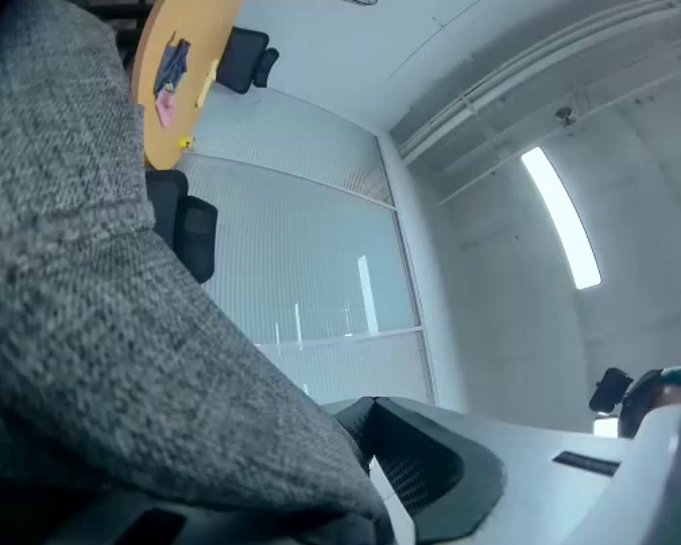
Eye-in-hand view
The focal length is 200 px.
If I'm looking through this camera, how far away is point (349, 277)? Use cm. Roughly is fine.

128 cm.

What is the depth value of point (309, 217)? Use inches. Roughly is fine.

50 in.

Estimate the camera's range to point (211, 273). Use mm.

814 mm.

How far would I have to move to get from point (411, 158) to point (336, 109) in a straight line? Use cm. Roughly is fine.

96 cm.

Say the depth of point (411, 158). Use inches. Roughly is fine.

83 in.

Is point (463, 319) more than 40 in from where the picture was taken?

Yep.

